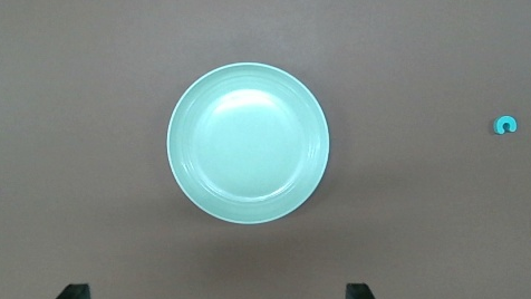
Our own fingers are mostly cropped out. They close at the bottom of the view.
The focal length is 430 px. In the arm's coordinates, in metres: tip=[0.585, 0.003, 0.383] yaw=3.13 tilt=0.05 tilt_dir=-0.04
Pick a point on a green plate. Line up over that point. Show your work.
Green plate: at (249, 136)
Spot straight below the gripper: (253, 152)
Offset right in the picture ≈ -0.005 m
Offset up in the picture ≈ 0.020 m
Picture right, in the arm's axes = (cos(yaw), sin(yaw)) = (cos(3.13), sin(3.13)) = (-1.000, 0.012)
Picture up, in the arm's axes = (-sin(yaw), cos(yaw)) = (-0.012, -1.000)
Move = offset right × picture right + offset up × picture up = -0.005 × (-1.000, 0.012) + 0.020 × (-0.012, -1.000) = (0.005, -0.020) m
Goal = tip + move = (0.585, 0.003) + (0.005, -0.020) = (0.590, -0.017) m
Length of the move = √(0.005² + (-0.020)²) = 0.021 m
Lined up before the move (within 0.02 m)? 0.021 ≥ 0.02, so no
